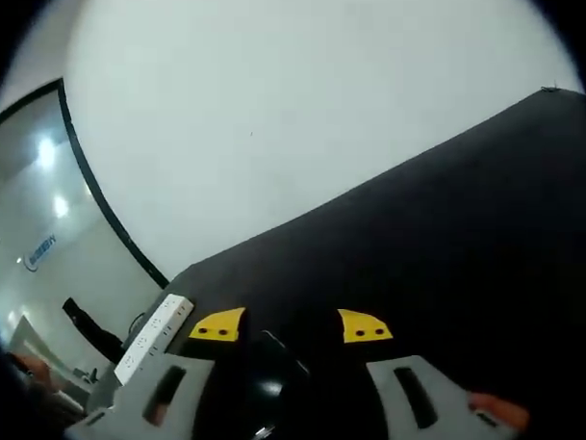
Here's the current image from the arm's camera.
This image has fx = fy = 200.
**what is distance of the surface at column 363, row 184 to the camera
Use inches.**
11.6 inches.

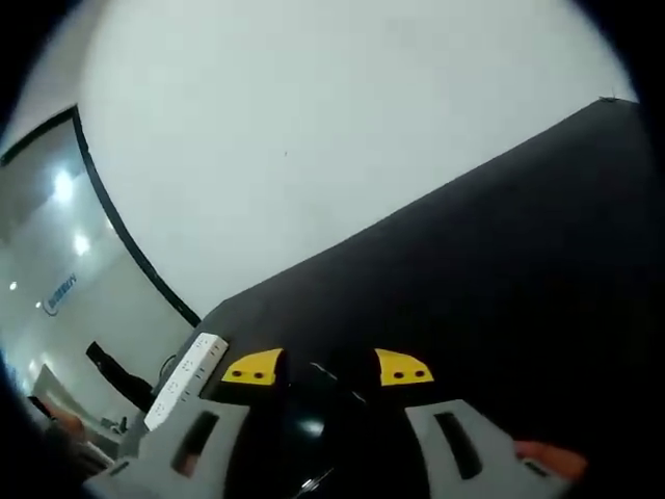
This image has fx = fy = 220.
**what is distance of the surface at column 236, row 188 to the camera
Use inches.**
14.5 inches.

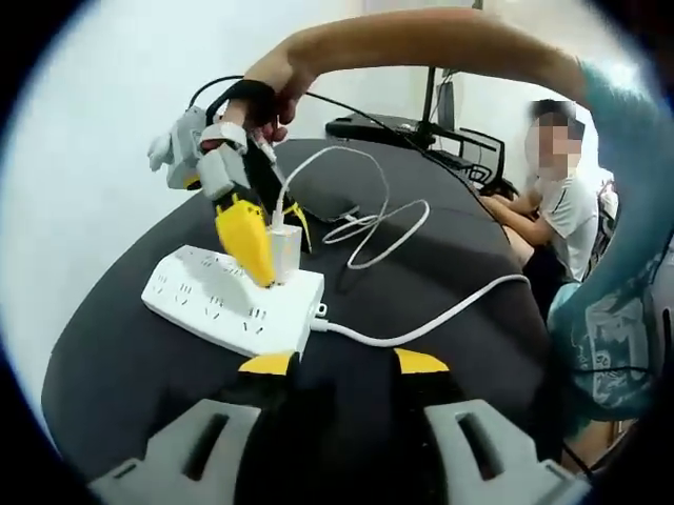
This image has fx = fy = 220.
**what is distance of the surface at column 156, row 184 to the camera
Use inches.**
12.6 inches.

